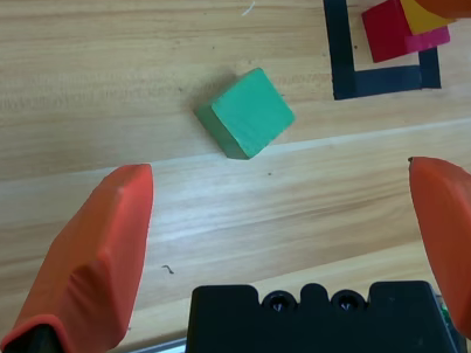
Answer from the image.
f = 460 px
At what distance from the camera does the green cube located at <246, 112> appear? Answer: about 27.3 cm
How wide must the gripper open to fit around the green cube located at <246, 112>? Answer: about 5.2 cm
